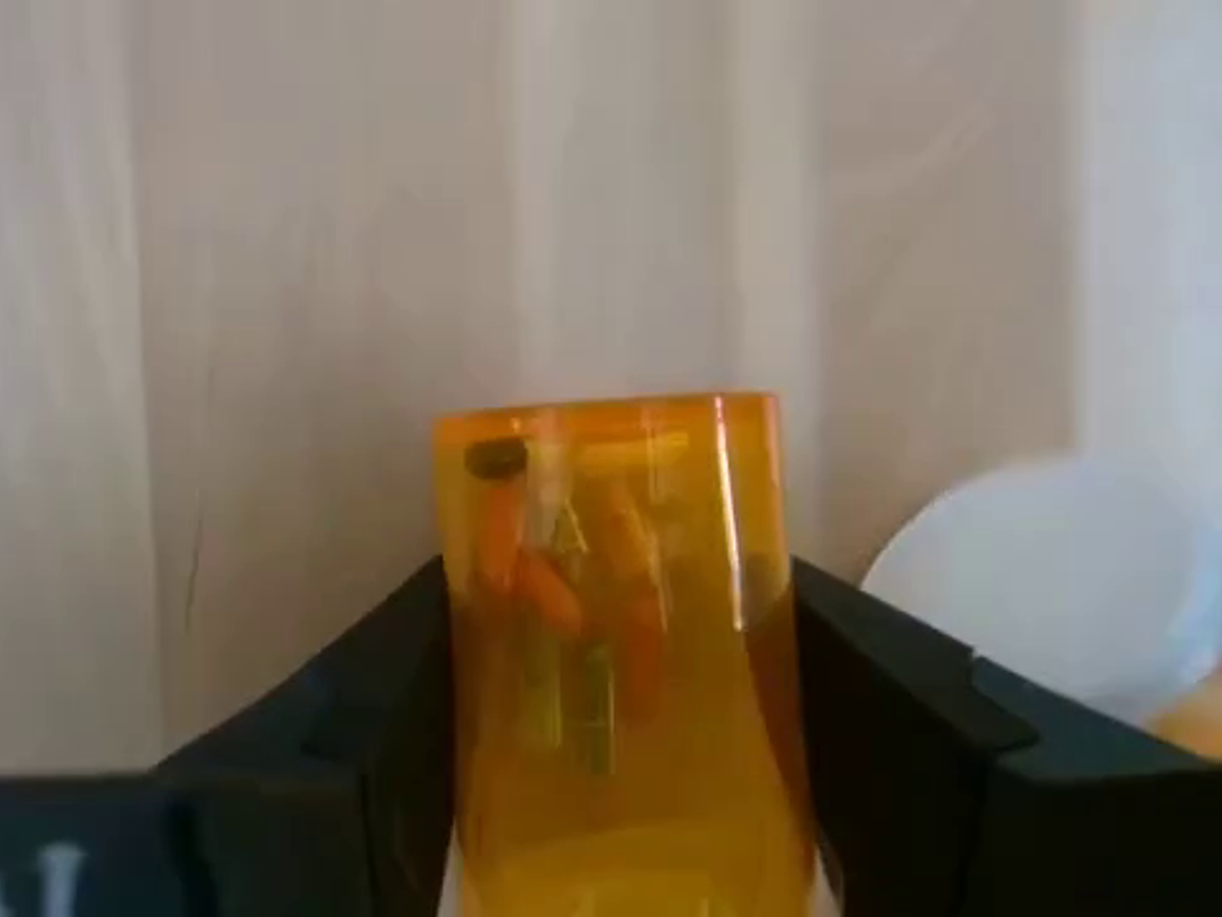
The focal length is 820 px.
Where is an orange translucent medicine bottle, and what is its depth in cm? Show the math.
Position in the image: (609, 640)
Edges: (455, 673), (793, 652)
Apparent size = √((793 − 455)² + (673 − 652)²) = 339 px
Physical size ≈ 3.5 cm
Depth = focal length × physical size / apparent size = 820 × 3.5 / 339 = 8.5 cm
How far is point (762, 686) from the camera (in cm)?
8.4
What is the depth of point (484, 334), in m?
0.102
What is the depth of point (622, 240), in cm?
10.5
